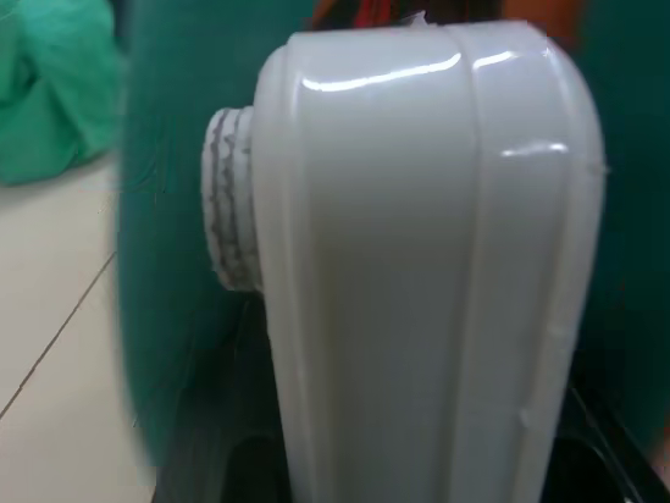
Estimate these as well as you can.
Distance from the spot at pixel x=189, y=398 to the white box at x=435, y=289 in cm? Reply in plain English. I get 3.4 cm.
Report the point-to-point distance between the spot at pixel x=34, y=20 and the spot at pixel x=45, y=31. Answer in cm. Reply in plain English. Just about 1.3 cm.
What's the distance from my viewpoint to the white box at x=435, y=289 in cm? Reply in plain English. 5.4 cm or so.
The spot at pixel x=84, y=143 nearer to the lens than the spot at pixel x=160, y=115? no
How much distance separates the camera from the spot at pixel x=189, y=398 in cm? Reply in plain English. Maybe 6.1 cm.
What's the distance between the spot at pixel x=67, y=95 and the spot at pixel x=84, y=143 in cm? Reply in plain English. approx 4.6 cm
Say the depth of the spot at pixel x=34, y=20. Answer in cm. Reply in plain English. 40.7 cm, roughly.
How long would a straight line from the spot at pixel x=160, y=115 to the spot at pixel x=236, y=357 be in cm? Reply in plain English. approx 3.5 cm
